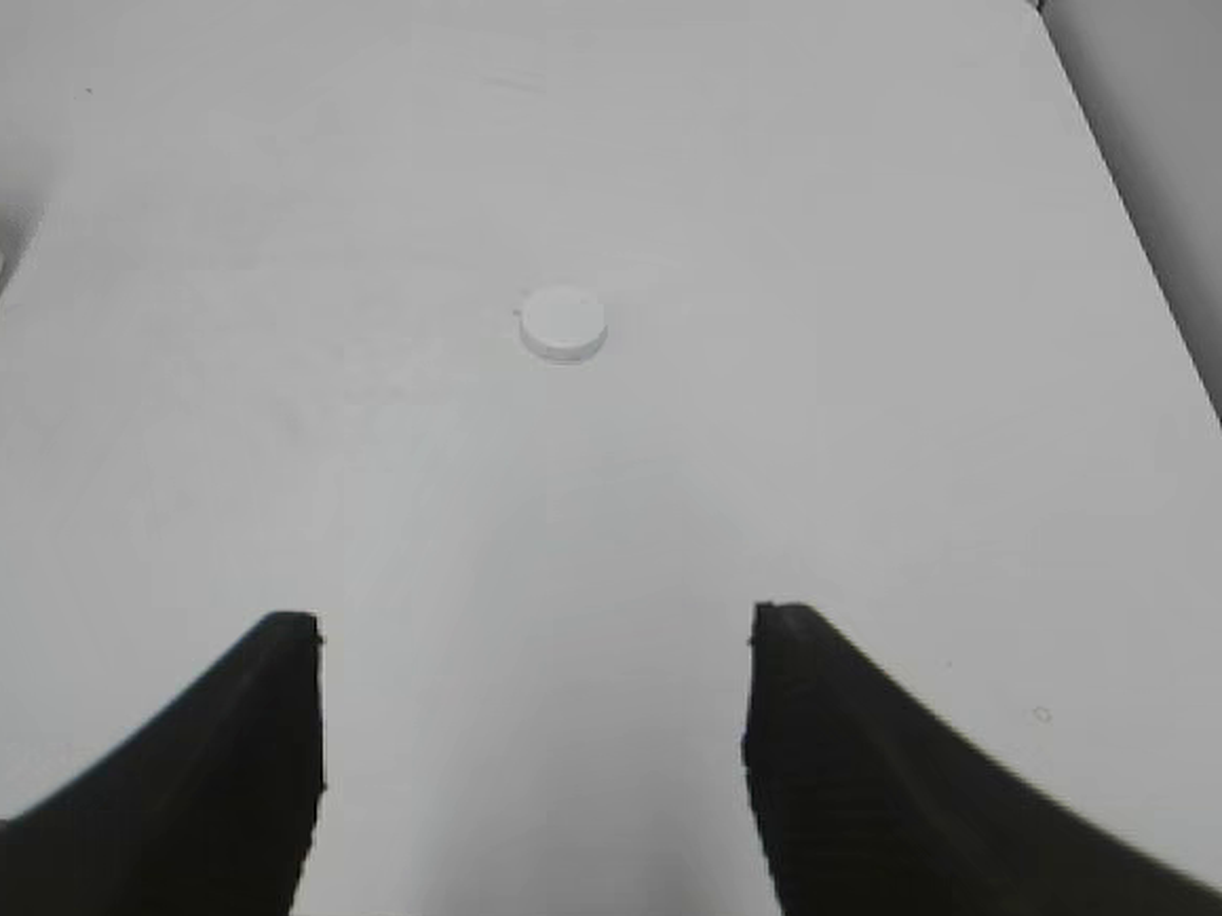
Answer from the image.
The white cap near [562, 317]: how wide? Reply in plain English.
=> Approximately 38 mm.
At what distance from the camera does the white cap near [562, 317] appear? Reply in plain English.
=> Maybe 472 mm.
